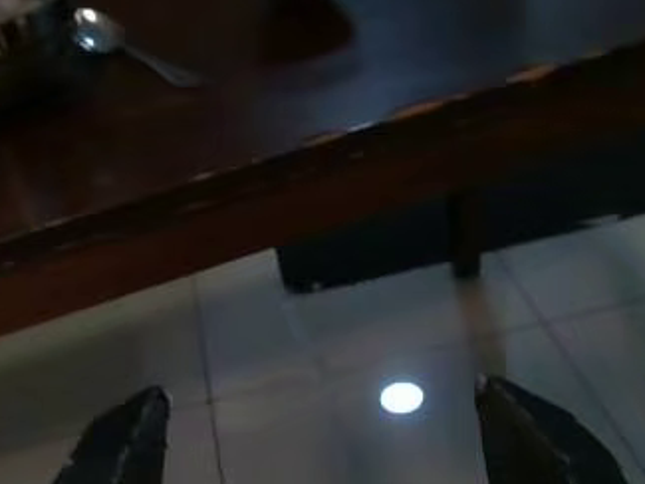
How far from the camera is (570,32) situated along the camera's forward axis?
0.521 meters

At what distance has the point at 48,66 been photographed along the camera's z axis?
0.568 m

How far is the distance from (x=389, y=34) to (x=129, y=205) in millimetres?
226

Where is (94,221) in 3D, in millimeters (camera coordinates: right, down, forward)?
(-124, -11, 440)

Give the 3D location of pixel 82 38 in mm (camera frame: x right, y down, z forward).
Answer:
(-183, -154, 624)

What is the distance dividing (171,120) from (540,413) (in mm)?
438

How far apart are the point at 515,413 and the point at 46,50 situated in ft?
1.736

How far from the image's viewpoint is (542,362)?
121.9cm

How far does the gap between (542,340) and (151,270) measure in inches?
35.67

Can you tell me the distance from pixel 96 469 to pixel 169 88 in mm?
488

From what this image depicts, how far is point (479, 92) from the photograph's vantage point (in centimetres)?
48.2

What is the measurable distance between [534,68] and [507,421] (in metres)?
0.418

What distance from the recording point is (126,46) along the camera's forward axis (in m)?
0.628

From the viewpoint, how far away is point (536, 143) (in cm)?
52.1

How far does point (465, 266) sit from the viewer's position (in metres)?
1.396

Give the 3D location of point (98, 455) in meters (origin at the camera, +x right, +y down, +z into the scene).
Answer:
(-0.025, 0.024, 0.090)

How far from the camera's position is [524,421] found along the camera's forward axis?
3.87 inches

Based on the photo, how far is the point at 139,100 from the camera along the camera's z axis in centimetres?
54.0
